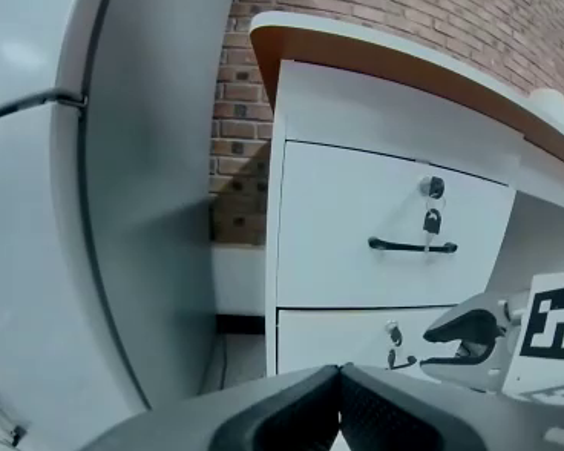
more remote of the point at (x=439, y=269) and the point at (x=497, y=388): the point at (x=439, y=269)
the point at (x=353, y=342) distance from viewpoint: 27 cm
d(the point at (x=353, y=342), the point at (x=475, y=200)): 24 cm
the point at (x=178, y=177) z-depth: 50 cm
